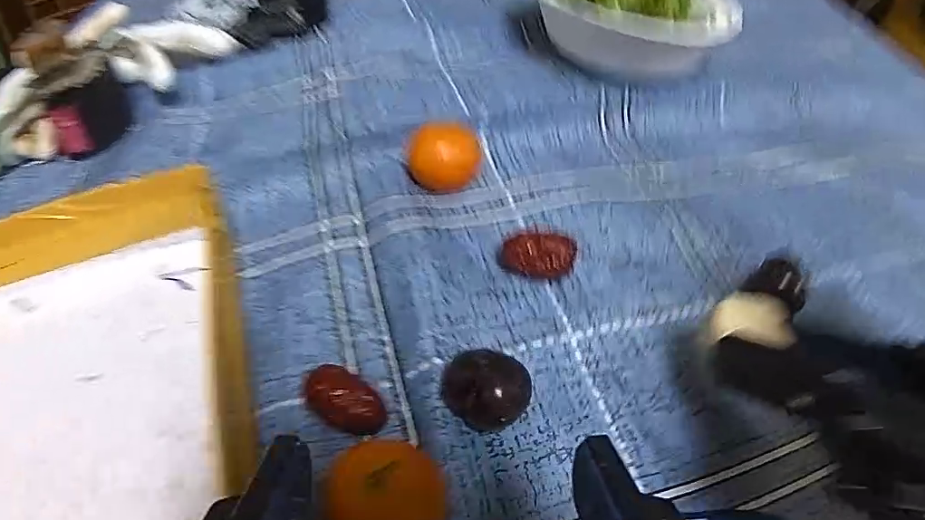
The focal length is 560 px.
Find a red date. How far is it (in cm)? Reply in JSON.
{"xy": [336, 392], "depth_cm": 18.3}
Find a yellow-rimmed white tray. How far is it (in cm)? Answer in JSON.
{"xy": [39, 384], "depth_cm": 19.7}
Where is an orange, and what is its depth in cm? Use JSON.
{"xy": [387, 498], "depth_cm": 14.6}
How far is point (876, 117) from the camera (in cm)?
31.5
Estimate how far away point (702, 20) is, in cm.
31.8
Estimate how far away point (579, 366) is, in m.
0.20
